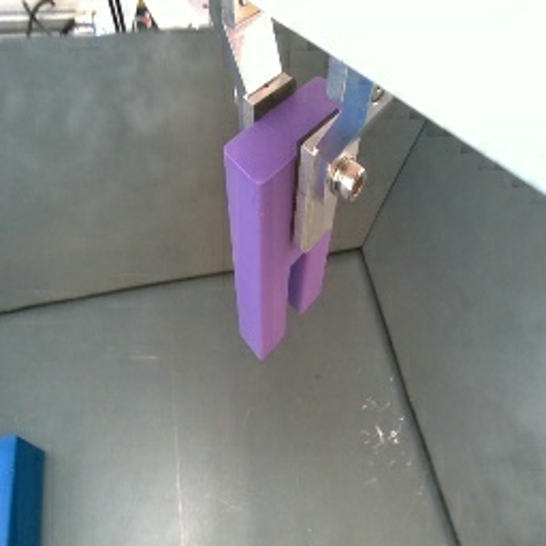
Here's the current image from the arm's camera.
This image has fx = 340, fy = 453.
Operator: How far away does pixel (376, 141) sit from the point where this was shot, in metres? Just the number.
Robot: 0.406
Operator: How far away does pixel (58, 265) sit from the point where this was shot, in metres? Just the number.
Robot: 0.374
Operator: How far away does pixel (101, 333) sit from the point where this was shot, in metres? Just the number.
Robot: 0.376
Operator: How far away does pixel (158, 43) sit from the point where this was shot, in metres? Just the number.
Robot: 0.348
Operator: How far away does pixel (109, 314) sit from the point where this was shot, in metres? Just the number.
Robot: 0.386
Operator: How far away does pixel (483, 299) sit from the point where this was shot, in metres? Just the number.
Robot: 0.329
